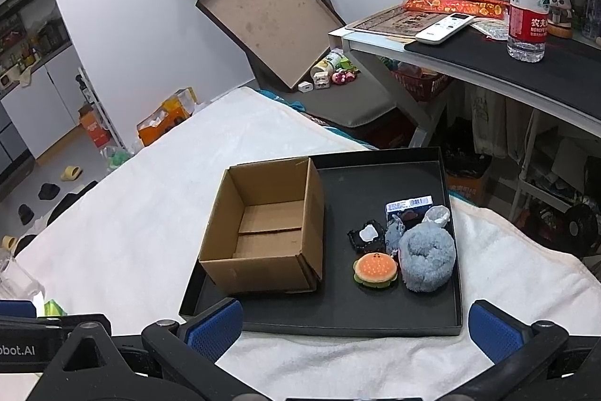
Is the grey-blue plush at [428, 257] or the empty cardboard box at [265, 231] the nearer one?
The grey-blue plush.
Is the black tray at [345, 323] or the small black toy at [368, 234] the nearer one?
The black tray.
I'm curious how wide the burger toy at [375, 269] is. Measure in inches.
2.3 inches.
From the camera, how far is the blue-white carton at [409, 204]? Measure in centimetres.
51.3 centimetres.
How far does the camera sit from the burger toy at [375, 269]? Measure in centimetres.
47.3 centimetres.
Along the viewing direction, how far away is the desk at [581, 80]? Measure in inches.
15.7 inches.
